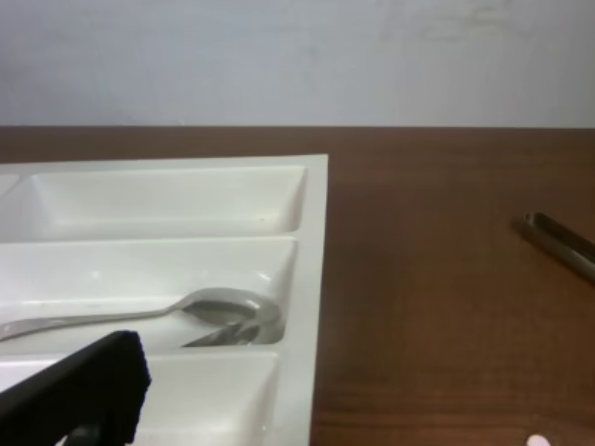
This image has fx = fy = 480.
Give the straight-line distance between the spoon at [228, 307] and the tool tip. Reply in plain English.
I estimate 10.3 inches.
